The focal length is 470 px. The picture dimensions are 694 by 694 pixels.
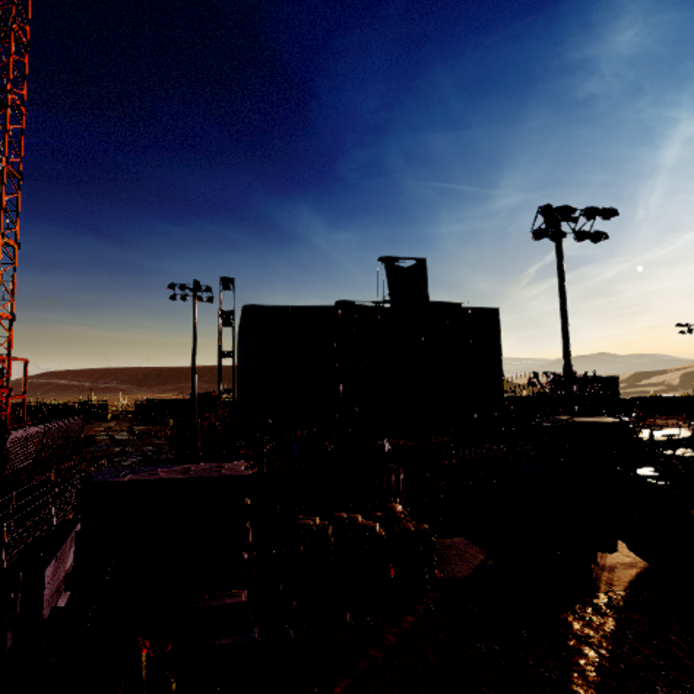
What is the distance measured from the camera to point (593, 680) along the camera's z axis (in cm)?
907

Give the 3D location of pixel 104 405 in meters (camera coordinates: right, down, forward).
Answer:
(-32.73, 7.83, 60.61)

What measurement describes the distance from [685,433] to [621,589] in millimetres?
39457

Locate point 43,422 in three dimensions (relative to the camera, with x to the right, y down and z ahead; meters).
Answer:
(-24.12, 6.01, 35.36)

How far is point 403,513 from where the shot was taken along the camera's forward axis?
1465 cm

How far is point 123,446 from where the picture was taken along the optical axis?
37.9m

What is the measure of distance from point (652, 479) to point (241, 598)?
10.3 m

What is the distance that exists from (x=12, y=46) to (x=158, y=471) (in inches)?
1330

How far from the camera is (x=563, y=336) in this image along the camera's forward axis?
17.2 meters

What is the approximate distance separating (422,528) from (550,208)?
1125 centimetres

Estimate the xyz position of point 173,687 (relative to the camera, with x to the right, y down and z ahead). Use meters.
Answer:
(-3.03, 5.86, 8.10)

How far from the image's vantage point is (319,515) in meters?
27.2

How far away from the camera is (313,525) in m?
13.8

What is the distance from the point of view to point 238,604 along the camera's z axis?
999cm

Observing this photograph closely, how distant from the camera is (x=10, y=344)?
2985cm

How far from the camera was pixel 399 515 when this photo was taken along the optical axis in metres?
14.3
